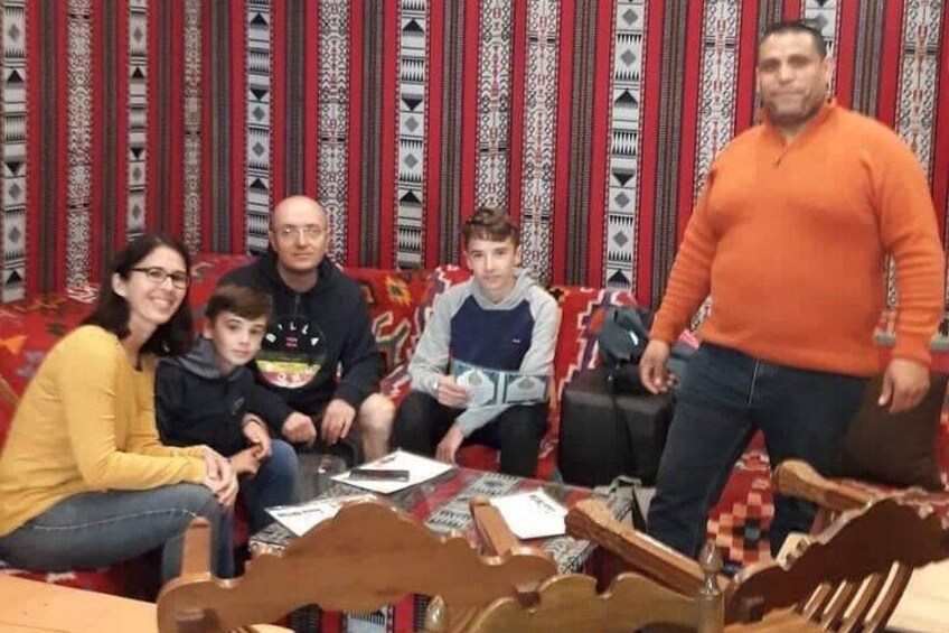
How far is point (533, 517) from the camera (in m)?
2.871
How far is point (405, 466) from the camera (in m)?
3.197
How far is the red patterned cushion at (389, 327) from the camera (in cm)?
433.6
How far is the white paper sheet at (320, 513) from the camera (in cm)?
278.7
